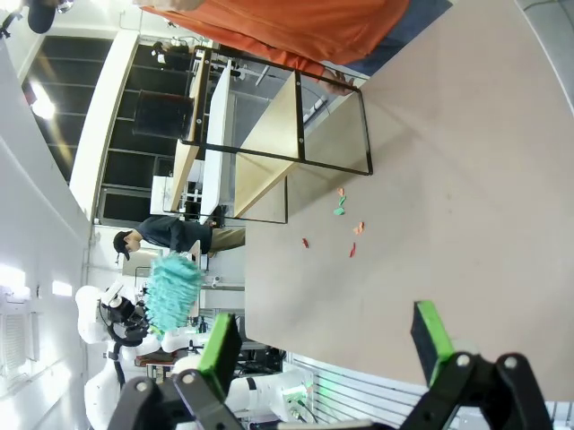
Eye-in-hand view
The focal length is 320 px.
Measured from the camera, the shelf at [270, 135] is 64.9 cm away.
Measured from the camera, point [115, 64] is 484.6 cm away.
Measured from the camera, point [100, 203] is 489.9 cm away.
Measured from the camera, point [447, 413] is 7.8 cm away.
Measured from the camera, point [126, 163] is 509.7 cm away.
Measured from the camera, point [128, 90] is 500.1 cm away.
